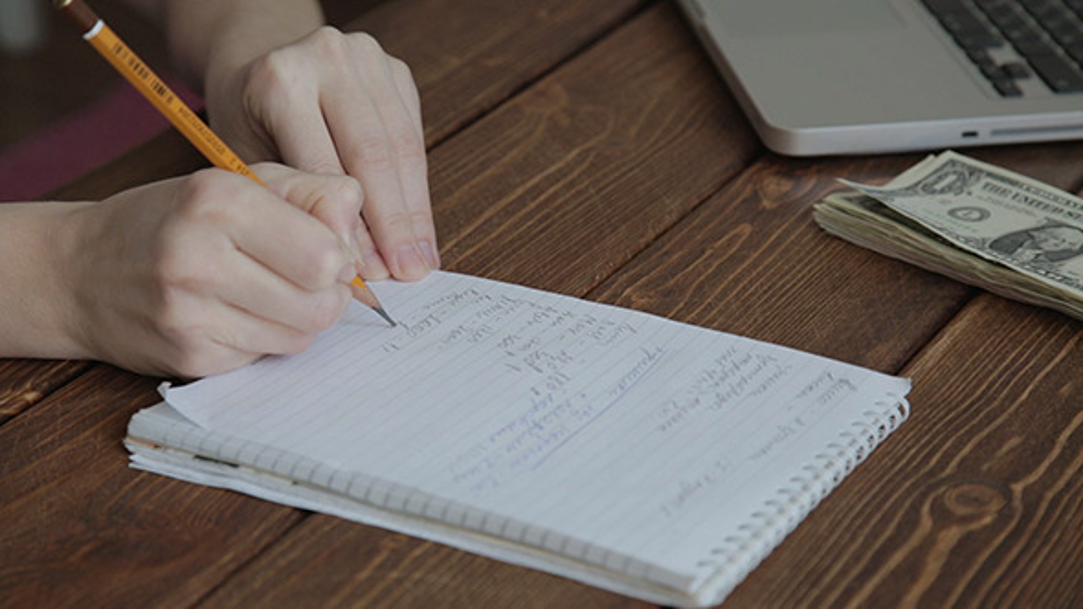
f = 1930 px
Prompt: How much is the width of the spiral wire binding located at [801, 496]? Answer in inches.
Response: 0.5 inches

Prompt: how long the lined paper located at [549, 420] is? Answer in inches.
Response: 9.4 inches

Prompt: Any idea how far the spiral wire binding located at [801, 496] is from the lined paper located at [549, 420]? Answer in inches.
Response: 3.4 inches

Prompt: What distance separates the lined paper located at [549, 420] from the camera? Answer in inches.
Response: 24.9 inches

